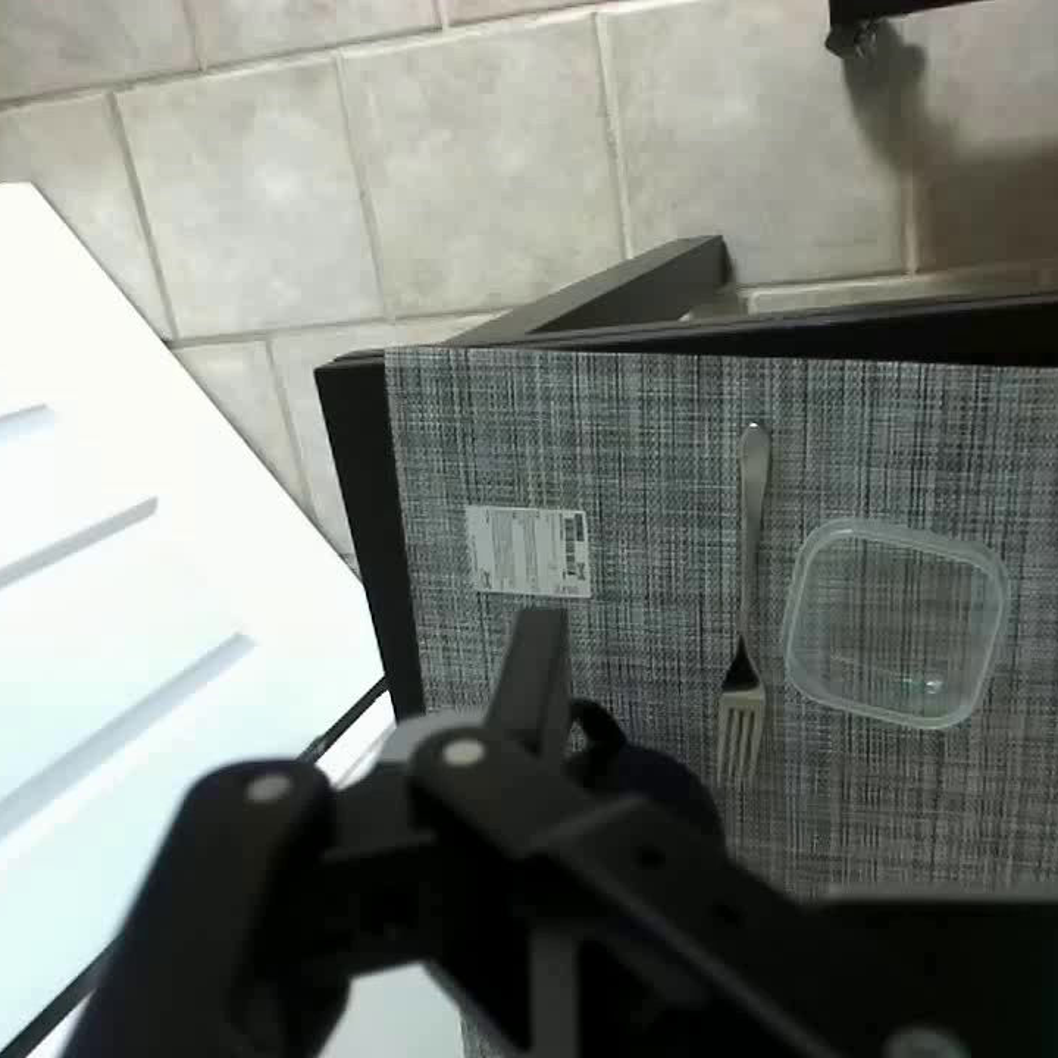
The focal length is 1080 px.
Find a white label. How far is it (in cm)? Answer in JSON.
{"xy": [529, 550], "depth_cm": 52.4}
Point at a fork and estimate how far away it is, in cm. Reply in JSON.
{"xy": [747, 588], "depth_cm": 49.9}
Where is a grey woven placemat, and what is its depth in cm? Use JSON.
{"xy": [656, 443], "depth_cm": 48.8}
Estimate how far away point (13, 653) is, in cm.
102.5
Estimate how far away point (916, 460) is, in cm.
46.0
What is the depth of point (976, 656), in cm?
48.4
